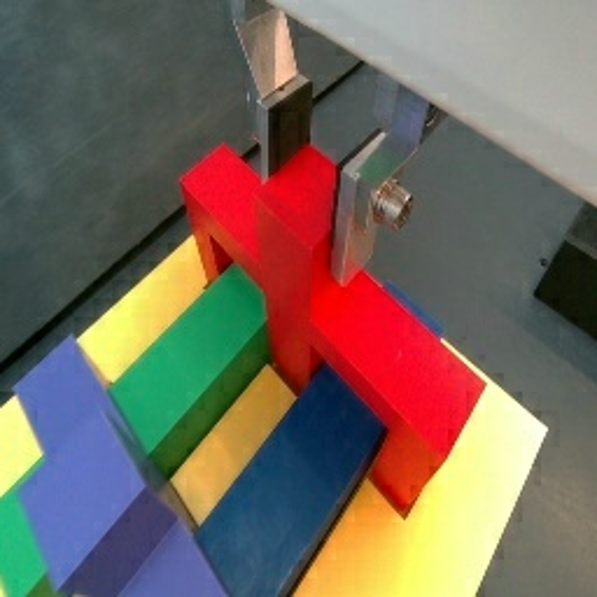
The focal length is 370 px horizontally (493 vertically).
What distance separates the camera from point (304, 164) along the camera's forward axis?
0.472 feet

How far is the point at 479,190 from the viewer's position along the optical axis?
35.1cm

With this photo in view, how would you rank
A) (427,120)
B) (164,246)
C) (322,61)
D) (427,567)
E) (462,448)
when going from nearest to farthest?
(427,120)
(427,567)
(462,448)
(164,246)
(322,61)

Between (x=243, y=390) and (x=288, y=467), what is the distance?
0.192 ft

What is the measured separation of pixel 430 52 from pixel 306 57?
389mm

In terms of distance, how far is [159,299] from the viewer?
240 mm

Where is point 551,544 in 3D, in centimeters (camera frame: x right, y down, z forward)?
(15.3, 10.8, 21.3)

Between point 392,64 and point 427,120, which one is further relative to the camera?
point 427,120

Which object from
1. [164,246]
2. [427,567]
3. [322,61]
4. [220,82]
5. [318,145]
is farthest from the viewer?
[322,61]

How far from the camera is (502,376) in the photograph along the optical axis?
0.262 m

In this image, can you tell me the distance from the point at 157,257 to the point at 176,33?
6.30 inches

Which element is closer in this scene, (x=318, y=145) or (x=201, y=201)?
(x=201, y=201)

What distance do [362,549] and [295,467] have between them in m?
0.046

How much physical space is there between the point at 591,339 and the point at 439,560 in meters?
0.203

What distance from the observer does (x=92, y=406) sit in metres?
0.161

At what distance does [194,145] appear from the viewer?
0.353 m

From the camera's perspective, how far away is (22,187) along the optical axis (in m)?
0.285

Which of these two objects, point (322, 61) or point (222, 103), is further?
point (322, 61)

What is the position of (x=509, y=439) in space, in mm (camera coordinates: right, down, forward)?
(113, 54, 188)

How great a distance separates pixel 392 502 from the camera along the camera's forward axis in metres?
0.176

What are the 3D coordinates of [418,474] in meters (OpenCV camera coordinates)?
(0.052, 0.053, 0.148)

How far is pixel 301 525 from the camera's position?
0.149 meters

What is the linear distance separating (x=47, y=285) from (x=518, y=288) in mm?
385
